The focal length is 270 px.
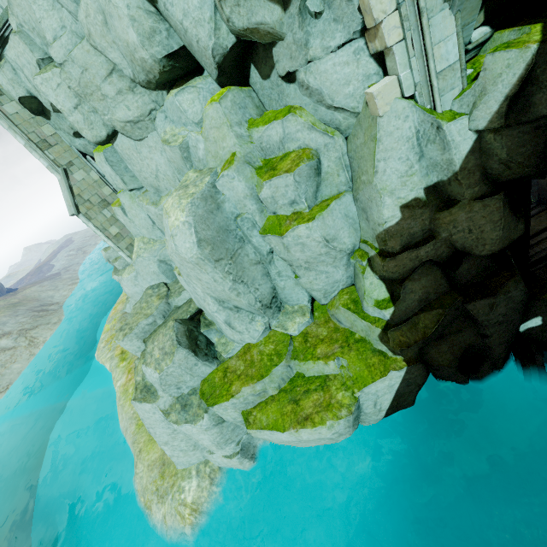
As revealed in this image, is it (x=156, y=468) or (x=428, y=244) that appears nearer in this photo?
(x=428, y=244)

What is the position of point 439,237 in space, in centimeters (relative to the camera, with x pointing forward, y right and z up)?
(627, 381, 83)

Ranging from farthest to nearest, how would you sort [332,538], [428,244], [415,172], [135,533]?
[135,533]
[332,538]
[428,244]
[415,172]

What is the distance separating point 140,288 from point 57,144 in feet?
25.3

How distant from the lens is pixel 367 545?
23.8 feet

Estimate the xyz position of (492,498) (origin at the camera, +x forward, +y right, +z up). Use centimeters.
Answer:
(674, 540, -555)

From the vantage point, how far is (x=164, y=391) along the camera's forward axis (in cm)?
905

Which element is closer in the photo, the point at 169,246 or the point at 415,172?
the point at 415,172

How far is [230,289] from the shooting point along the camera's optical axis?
8.12 metres

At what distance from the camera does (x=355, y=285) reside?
27.2 ft

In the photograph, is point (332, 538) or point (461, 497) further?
point (332, 538)

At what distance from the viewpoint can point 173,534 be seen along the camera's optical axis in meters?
9.59

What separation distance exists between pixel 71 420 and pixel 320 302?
20.5 m

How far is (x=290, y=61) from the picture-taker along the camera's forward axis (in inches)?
226

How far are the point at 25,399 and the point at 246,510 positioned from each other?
2831cm

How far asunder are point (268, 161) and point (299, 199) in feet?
4.73

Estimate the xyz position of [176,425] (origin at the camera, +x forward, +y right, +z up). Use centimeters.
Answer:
(880, -312, -488)

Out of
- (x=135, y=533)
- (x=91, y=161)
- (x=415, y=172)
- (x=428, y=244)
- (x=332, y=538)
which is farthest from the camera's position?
(x=91, y=161)

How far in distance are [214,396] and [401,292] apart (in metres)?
6.27

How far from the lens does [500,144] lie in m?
4.82

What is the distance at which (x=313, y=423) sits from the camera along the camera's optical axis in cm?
730

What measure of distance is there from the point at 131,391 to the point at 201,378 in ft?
30.6

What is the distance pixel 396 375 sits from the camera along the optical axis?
286 inches
